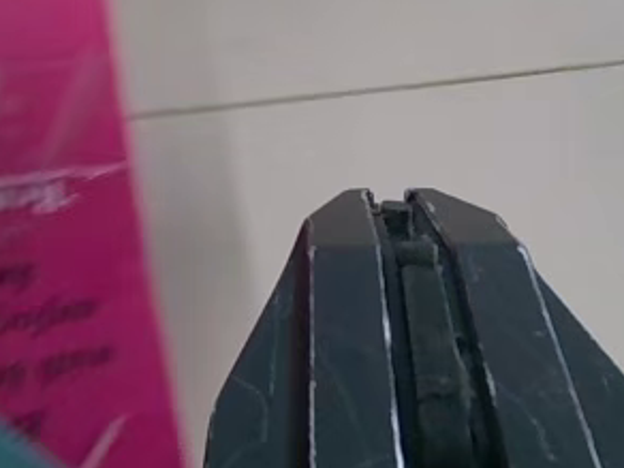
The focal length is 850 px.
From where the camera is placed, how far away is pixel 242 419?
0.07 meters

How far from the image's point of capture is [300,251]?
82 millimetres

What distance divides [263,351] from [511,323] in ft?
0.07

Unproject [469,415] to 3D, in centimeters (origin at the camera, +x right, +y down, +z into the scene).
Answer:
(1.2, 1.3, 6.5)

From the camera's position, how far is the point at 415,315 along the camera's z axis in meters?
0.07

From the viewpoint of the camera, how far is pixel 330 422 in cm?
6.2

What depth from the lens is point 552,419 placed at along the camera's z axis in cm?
6.3

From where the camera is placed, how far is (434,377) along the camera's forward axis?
0.07 metres

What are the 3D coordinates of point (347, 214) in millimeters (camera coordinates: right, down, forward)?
(3, -2, 86)

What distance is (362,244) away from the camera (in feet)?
0.25

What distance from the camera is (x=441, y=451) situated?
6.3 cm

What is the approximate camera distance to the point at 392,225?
0.292 feet

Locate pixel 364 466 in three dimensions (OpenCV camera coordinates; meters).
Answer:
(0.003, 0.016, 0.060)
